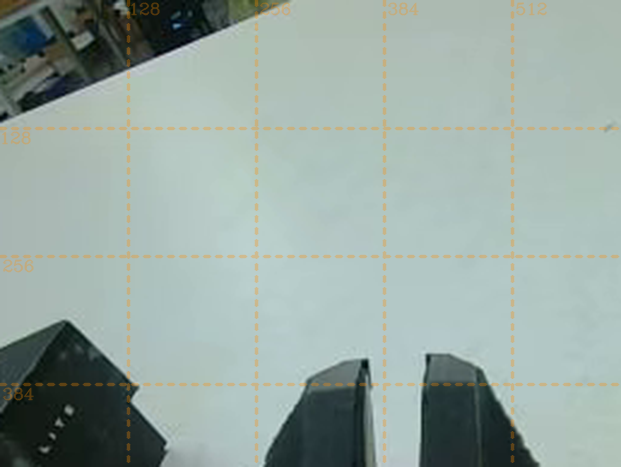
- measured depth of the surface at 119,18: 4280 mm
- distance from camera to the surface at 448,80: 338 mm
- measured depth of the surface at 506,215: 218 mm
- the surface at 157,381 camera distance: 230 mm
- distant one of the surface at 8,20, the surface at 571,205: the surface at 8,20
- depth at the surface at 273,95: 450 mm
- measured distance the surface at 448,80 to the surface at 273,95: 139 mm
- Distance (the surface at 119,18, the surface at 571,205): 4344 mm
